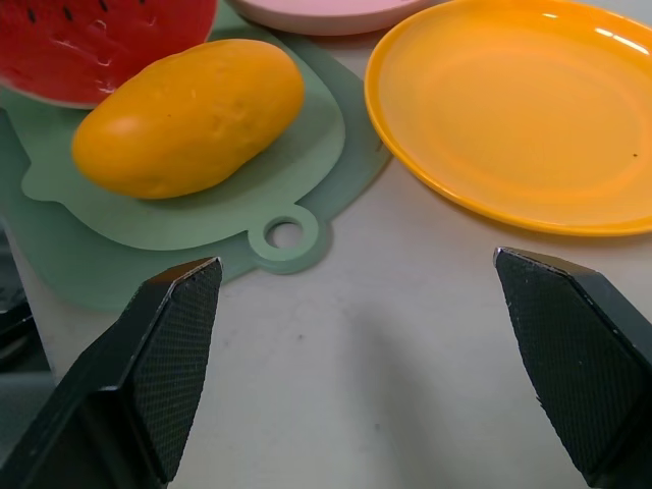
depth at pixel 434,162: 21 cm.
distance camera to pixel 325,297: 18 cm.
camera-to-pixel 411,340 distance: 17 cm.
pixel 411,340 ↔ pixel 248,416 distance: 7 cm.
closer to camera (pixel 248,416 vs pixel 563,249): Pixel 248,416.
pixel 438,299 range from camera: 18 cm.
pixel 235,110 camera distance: 17 cm.
